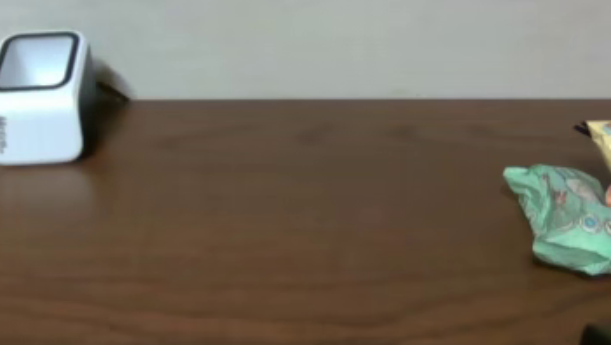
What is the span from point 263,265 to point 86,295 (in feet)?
0.382

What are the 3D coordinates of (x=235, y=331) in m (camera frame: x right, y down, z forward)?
(-0.041, 0.093, 0.328)

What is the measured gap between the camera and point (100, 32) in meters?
0.575

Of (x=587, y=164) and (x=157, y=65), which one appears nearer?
(x=587, y=164)

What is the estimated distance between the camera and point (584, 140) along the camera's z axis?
546 millimetres

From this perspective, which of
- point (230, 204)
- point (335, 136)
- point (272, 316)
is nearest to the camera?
point (272, 316)

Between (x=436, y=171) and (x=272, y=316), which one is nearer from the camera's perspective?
(x=272, y=316)

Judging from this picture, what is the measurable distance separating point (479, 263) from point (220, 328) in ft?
0.588

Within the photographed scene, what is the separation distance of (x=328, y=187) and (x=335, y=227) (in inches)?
2.24

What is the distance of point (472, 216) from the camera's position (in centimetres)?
43.4

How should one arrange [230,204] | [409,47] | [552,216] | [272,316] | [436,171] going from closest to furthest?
[272,316] < [552,216] < [230,204] < [436,171] < [409,47]

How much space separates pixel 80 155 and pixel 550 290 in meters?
0.400

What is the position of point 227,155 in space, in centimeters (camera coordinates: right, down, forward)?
(-7.2, -1.5, 51.2)

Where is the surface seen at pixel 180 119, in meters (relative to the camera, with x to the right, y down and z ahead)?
(-0.130, -0.055, 0.579)

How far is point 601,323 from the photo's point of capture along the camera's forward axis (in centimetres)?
33.9

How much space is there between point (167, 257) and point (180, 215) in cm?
5.2

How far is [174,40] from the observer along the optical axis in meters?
0.581

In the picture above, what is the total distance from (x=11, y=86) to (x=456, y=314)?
15.98 inches

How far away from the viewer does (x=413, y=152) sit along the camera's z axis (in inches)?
20.59

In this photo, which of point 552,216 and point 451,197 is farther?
point 451,197

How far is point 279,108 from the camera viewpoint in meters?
0.603

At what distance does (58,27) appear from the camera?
1.876 feet

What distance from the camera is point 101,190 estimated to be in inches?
18.08
